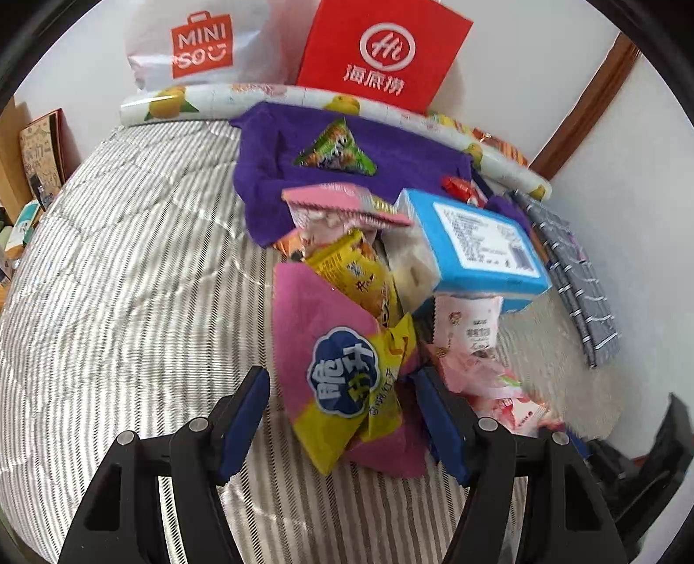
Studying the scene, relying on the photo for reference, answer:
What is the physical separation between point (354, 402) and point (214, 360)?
0.090 meters

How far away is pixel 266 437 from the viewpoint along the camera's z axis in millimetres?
127

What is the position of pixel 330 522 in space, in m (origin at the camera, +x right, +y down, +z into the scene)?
(-0.009, 0.134, 0.106)

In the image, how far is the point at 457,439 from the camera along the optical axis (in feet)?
0.217

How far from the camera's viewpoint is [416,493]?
0.128 m

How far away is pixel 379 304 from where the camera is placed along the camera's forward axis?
6.40 inches

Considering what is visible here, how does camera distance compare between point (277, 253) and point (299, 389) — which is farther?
point (277, 253)

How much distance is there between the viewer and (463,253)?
0.583 ft

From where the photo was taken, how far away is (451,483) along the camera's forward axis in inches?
5.38

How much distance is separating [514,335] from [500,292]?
74 mm

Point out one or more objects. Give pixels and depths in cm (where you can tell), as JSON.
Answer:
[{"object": "pink-edged packet", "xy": [343, 208], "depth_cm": 14.0}, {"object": "green triangular packet", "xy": [334, 149], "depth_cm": 25.3}, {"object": "purple cloth", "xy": [268, 172]}, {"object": "red paper bag", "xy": [383, 54]}, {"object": "striped grey-white bed cover", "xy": [128, 281], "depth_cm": 14.8}, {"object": "folded grey checked cloth", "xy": [575, 281]}]

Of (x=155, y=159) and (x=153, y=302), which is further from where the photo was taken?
(x=155, y=159)

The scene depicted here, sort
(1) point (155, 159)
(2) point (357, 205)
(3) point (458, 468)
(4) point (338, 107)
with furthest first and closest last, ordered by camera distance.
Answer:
(4) point (338, 107)
(1) point (155, 159)
(2) point (357, 205)
(3) point (458, 468)

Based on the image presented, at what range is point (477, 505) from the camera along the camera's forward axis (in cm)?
4.0

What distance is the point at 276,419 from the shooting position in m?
0.134

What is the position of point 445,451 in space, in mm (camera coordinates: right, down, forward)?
(33, 54, 70)

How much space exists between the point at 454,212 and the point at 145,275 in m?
0.244

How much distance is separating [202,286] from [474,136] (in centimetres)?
59.5
